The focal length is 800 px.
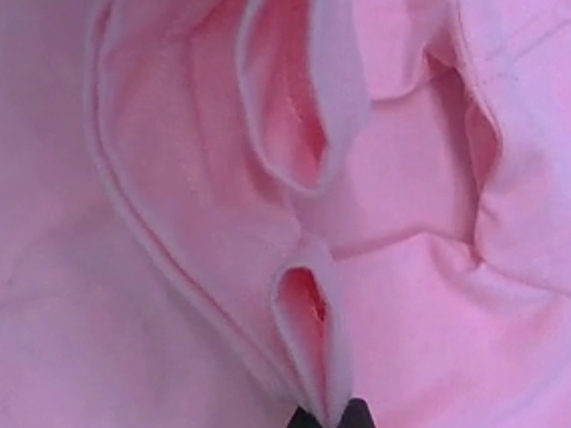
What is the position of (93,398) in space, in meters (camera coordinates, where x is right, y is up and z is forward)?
(-0.056, -0.054, 0.233)

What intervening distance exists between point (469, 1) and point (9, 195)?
0.134m

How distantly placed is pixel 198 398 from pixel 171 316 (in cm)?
2.5

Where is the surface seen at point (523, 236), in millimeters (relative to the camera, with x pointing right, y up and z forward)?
(67, -6, 219)

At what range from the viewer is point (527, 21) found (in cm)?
23.3

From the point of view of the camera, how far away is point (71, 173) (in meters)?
0.229

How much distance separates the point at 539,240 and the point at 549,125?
0.116 ft

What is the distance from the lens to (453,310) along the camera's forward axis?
0.235 meters

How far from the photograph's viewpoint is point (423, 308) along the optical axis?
234 millimetres

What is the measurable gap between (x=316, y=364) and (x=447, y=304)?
0.373 feet

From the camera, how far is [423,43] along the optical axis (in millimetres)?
232

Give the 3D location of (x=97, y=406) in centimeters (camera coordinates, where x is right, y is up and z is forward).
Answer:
(-5.5, -5.7, 23.3)

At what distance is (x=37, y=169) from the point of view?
0.747 ft

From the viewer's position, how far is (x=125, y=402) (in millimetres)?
233

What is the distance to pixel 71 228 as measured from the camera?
0.229 metres

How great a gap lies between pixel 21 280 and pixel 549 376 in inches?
6.28

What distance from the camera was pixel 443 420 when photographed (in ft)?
0.781

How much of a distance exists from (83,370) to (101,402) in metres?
0.011
